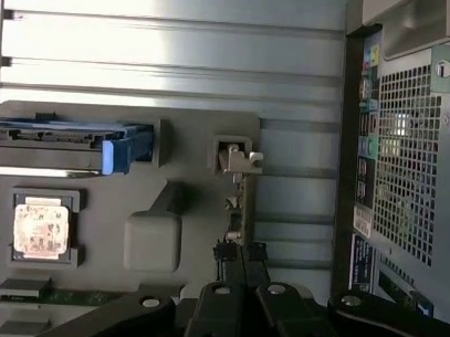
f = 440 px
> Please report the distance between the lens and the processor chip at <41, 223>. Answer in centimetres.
approximately 34.8 cm
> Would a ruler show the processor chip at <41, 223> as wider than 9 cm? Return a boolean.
false
